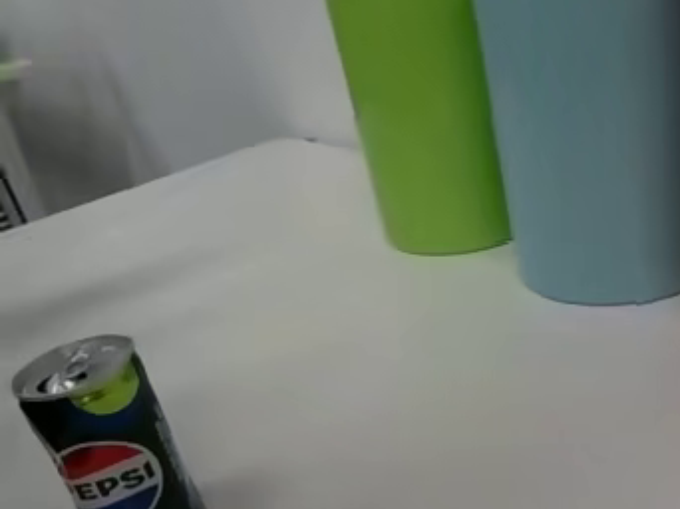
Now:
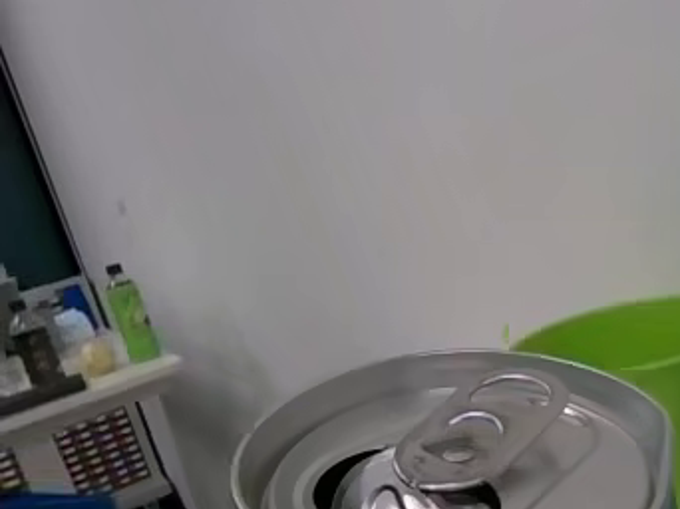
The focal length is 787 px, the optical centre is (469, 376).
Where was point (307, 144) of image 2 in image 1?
out of view
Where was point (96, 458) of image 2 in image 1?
out of view
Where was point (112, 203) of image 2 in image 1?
out of view
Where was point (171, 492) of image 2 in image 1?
hidden
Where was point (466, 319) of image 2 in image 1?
out of view
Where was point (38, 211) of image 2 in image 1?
out of view
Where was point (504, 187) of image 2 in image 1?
out of view
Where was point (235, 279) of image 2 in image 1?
out of view
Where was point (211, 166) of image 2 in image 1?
out of view
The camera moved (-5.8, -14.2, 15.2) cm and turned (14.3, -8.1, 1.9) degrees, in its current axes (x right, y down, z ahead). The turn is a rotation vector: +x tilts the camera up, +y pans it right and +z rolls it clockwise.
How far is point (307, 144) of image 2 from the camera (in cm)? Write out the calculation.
Same point in image 1: out of view, so can't triangulate
Depth ≈ 100.3 cm
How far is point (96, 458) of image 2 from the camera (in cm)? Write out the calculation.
Same point in image 1: out of view, so can't triangulate
Depth ≈ 294.6 cm
